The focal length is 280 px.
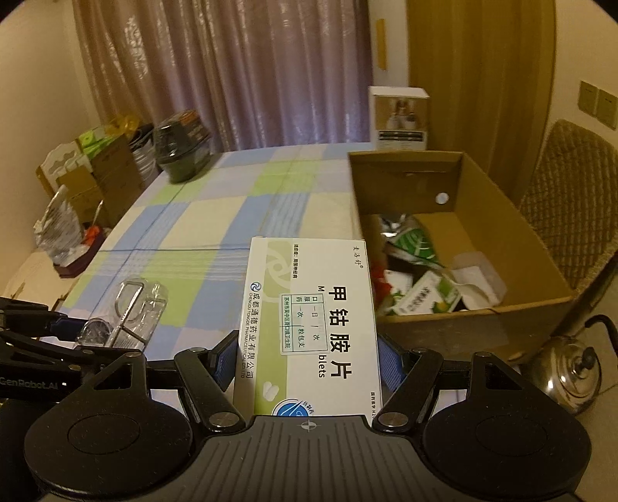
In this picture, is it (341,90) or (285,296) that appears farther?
(341,90)

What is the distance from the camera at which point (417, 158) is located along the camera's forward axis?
0.43 meters

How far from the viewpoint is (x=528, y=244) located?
26.9 centimetres

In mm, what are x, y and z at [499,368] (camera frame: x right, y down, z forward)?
(59, 31, 71)

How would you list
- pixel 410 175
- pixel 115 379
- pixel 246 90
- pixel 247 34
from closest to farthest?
pixel 115 379, pixel 410 175, pixel 247 34, pixel 246 90

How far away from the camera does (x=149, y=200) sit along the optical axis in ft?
2.24

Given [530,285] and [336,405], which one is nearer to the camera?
[336,405]

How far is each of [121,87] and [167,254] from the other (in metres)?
1.71

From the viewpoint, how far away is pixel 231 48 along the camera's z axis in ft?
3.94

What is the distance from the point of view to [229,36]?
114.8 cm

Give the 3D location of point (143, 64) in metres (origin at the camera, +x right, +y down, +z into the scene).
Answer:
(-0.994, -1.229, 1.215)

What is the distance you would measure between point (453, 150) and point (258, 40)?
1188 mm

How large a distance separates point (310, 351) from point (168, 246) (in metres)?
0.50

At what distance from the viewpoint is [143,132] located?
138.5 centimetres

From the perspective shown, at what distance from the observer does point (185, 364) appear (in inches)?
3.29

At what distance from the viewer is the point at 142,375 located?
0.07 meters

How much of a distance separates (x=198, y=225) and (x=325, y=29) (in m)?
1.29

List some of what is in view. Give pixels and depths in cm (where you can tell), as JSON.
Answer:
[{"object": "box", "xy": [510, 232], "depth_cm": 31.2}, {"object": "quilted chair", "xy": [572, 201]}, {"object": "white carton", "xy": [400, 118], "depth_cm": 57.5}, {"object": "pillbox", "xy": [313, 321], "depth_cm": 13.2}]
